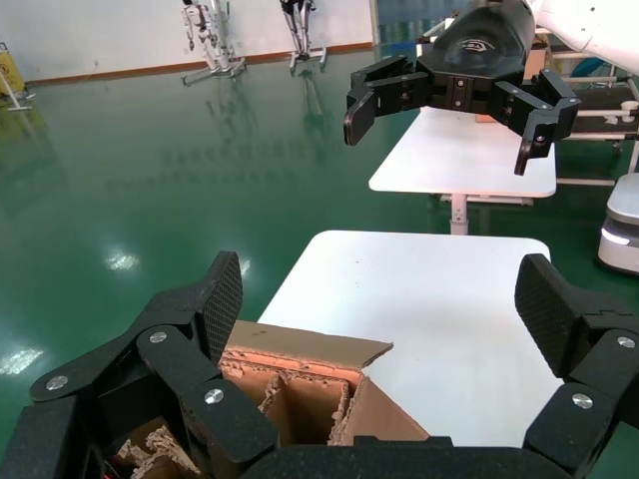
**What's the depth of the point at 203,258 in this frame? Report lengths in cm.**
Roughly 249 cm.

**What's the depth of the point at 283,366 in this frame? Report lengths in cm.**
Roughly 44 cm.

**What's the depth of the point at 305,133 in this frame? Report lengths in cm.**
Roughly 398 cm.

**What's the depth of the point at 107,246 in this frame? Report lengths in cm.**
Roughly 276 cm.

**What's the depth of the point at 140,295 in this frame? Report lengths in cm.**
Roughly 229 cm.

